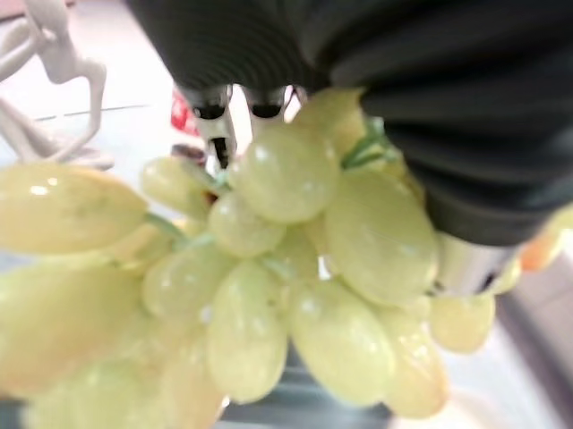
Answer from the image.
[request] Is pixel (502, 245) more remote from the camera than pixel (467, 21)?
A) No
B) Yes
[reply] B
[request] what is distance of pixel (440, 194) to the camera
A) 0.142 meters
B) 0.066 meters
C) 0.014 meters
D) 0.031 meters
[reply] B
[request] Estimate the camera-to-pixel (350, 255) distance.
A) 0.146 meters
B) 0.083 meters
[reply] B
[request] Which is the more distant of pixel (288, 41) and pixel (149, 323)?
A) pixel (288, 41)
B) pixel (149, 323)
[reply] B
